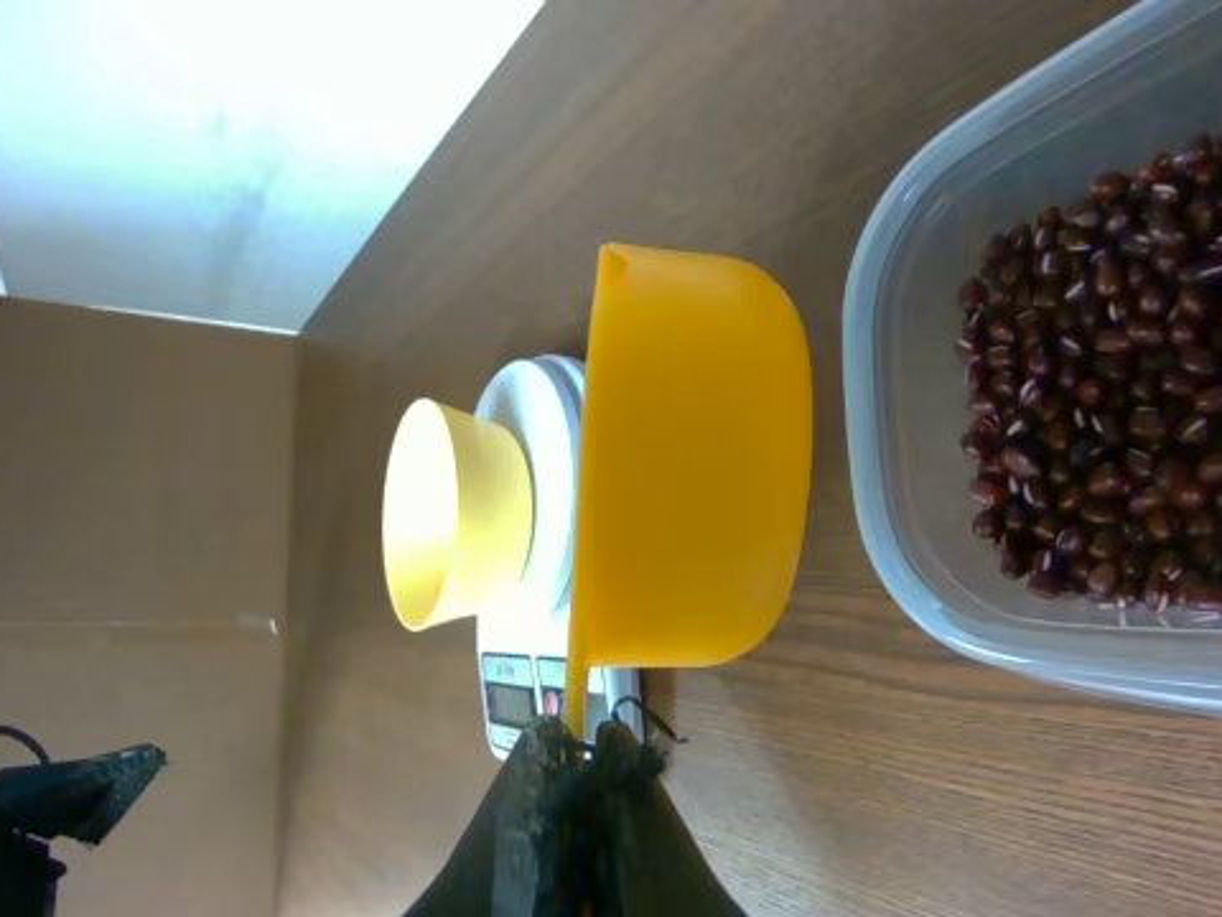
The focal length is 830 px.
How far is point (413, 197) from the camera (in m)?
0.77
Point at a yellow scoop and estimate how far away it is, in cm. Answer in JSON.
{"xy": [693, 462], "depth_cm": 10.1}
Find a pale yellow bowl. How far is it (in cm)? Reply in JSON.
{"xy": [462, 533], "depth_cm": 38.0}
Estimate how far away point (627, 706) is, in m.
0.38
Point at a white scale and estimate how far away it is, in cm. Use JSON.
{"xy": [530, 403], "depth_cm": 42.4}
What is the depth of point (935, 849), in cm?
24.8
